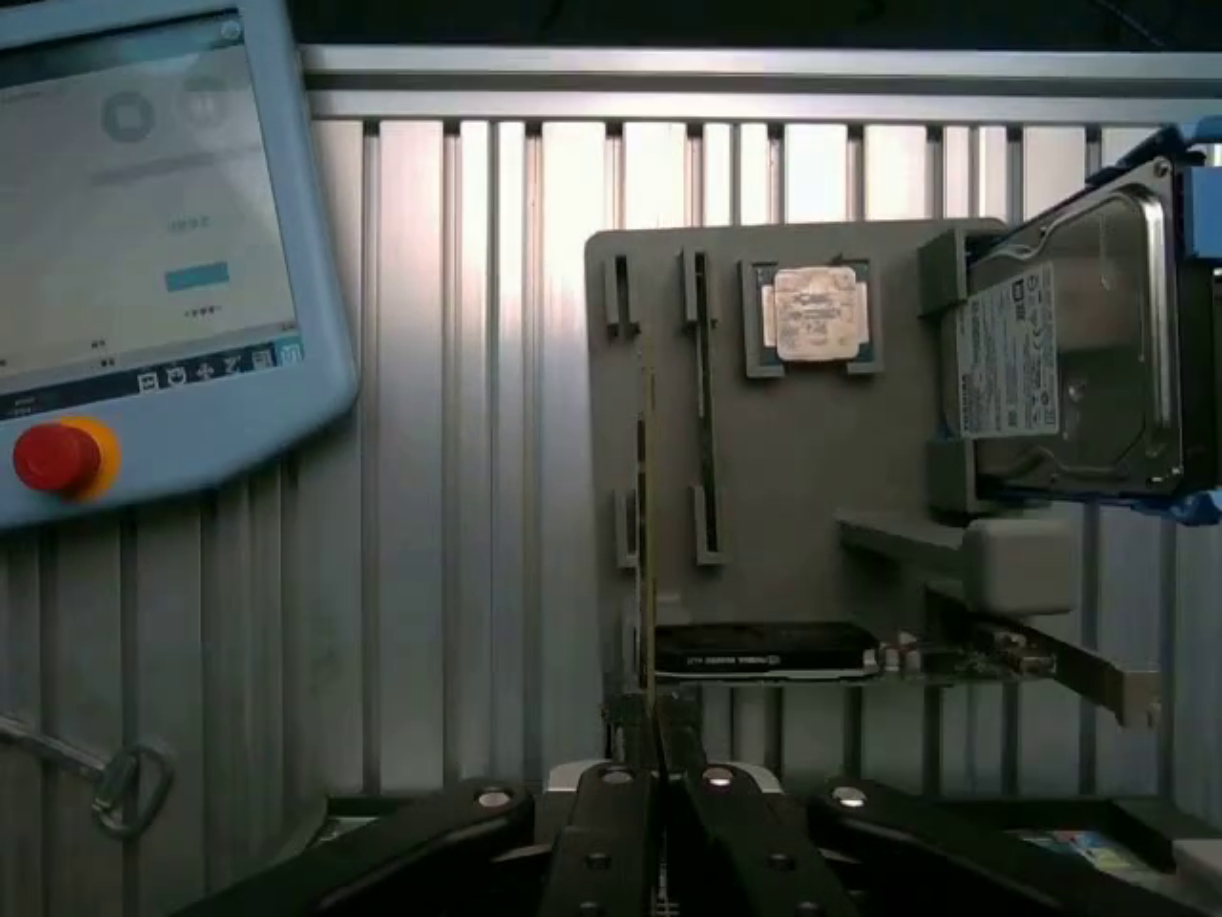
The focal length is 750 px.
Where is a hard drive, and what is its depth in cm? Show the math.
Location: (1079, 386)
Opposite edges: (1077, 198), (1080, 496)
Size in pixels = sqrt((1080 - 1077)^2 + (496 - 198)^2) = 298 px
Actual size ≈ 10.2 cm
Distance from the camera = focal length * actual size / size in pixels = 750 * 10.2 / 298 = 25.7 cm
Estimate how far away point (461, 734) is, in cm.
36.7
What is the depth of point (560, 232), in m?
0.37
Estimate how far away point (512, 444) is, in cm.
36.6
